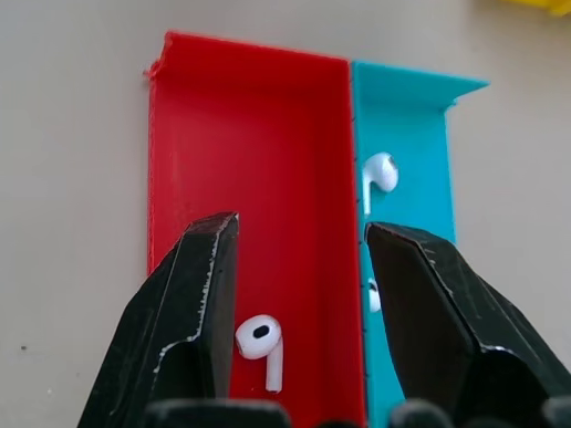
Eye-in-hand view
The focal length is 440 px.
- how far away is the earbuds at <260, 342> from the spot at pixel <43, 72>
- My estimate is 12.9 centimetres.
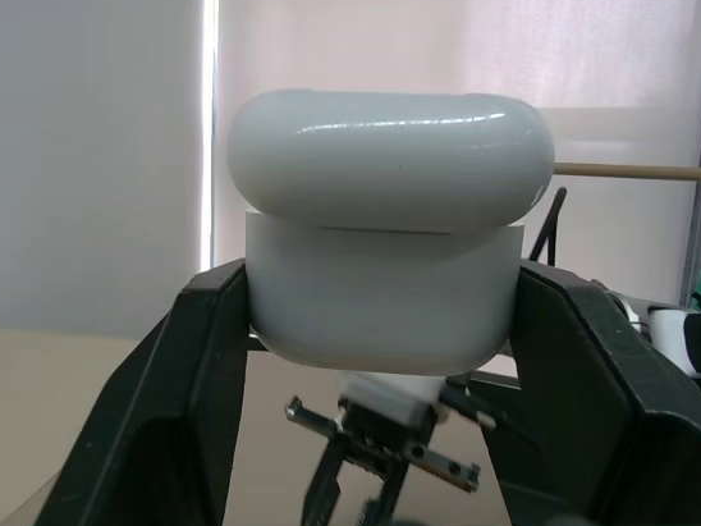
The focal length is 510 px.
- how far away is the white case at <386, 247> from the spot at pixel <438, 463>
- My estimate is 22.4 centimetres.
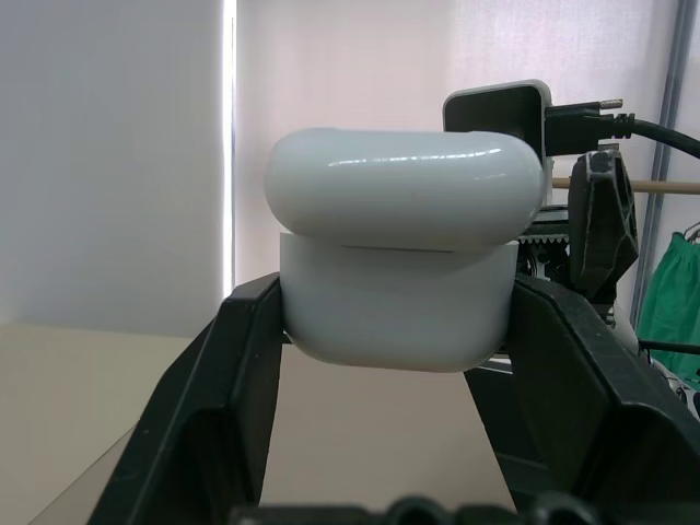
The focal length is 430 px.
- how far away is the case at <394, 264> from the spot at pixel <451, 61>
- My estimate is 96.5 centimetres.
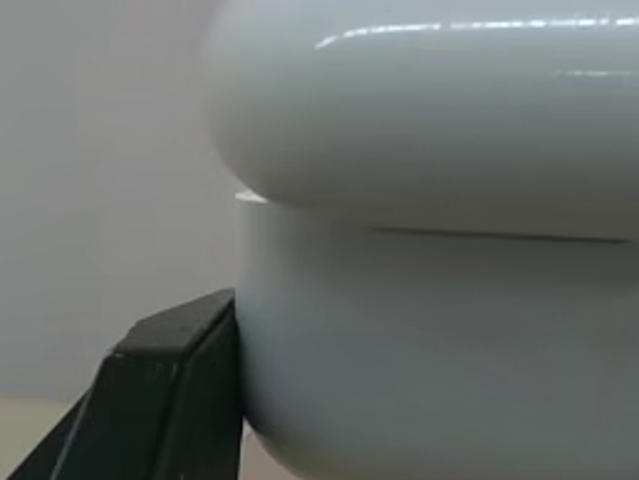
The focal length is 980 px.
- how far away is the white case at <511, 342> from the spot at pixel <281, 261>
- My estimate is 2.2 centimetres.
